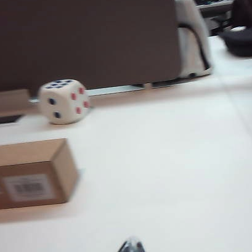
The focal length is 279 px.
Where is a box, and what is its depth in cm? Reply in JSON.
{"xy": [17, 174], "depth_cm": 36.2}
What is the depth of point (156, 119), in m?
0.582
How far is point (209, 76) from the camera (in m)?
0.796
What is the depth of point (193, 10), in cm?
71.7
